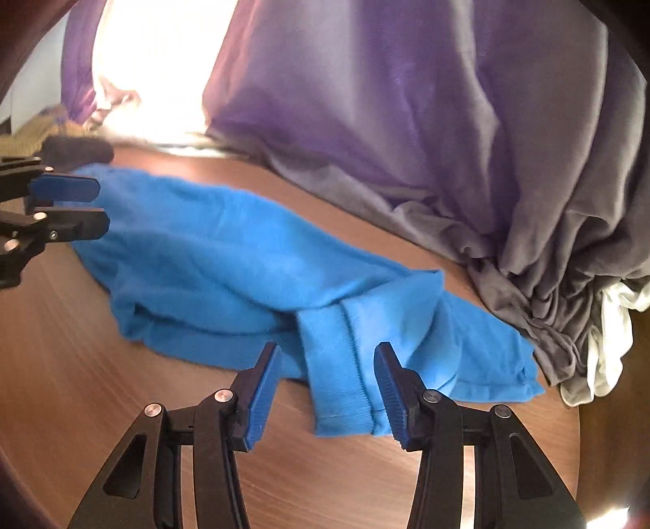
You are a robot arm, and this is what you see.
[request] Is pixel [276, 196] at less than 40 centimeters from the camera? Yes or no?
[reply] Yes.
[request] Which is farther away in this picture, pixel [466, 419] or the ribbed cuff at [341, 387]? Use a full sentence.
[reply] Between pixel [466, 419] and the ribbed cuff at [341, 387], the greater distance from the camera belongs to the ribbed cuff at [341, 387].
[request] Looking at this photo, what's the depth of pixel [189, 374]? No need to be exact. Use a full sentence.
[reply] Pixel [189, 374] lies at roughly 15 centimeters from the camera.
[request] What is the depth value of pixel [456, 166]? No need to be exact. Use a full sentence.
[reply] The distance from the camera to pixel [456, 166] is 25 centimeters.
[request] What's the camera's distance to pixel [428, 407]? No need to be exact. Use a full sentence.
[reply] The depth of pixel [428, 407] is 7 centimeters.
